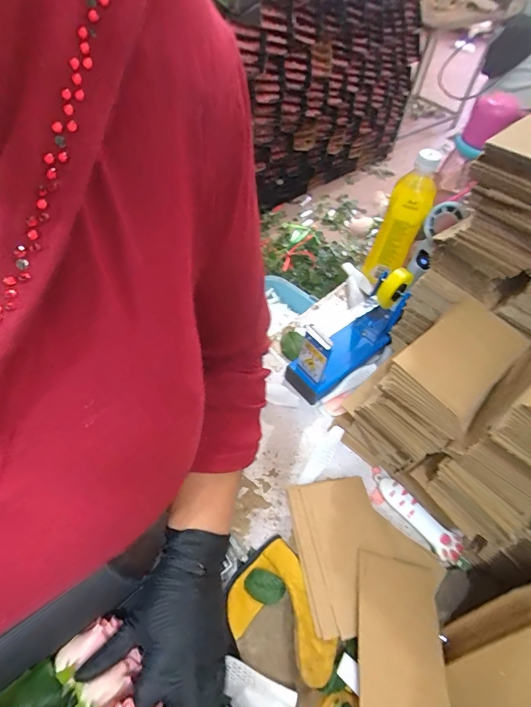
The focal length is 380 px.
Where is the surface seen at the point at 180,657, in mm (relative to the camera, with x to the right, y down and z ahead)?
(-64, 228, 282)

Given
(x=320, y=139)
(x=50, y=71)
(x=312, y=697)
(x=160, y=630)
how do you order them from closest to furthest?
(x=50, y=71), (x=160, y=630), (x=312, y=697), (x=320, y=139)

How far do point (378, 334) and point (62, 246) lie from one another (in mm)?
501

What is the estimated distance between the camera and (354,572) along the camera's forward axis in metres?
0.379

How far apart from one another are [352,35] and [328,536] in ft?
8.191

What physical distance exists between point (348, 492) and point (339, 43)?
237.0 cm

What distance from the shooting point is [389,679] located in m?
0.317

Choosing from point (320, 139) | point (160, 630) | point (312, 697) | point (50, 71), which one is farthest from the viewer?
point (320, 139)

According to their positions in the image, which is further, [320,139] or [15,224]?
[320,139]

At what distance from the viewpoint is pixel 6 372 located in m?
0.133

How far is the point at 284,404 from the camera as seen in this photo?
521 mm

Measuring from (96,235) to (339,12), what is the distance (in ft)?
6.713

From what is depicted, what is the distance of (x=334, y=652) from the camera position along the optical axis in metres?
0.347

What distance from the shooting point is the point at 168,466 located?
0.204 metres

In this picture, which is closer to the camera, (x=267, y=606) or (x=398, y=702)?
(x=398, y=702)

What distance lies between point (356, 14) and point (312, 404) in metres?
2.419

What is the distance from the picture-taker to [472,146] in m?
0.527

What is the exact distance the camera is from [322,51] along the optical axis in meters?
1.745

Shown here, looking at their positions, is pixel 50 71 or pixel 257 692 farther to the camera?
pixel 257 692

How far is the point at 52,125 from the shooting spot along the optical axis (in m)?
0.127

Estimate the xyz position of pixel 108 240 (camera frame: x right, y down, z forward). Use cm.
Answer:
(-6.1, -4.4, 14.7)

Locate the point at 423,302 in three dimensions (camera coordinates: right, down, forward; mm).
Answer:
(207, -67, 492)

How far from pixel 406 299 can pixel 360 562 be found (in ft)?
1.072
